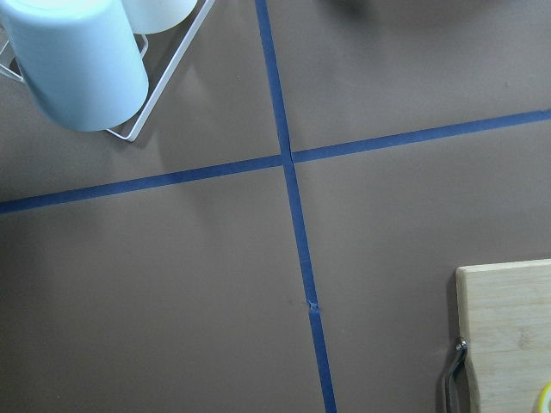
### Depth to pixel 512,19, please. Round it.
It's 36 centimetres away.

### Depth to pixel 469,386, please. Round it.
It's 36 centimetres away.

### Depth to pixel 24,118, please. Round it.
It's 35 centimetres away.

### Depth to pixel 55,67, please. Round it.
It's 22 centimetres away.

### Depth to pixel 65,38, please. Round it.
It's 21 centimetres away.

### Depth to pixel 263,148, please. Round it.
It's 35 centimetres away.

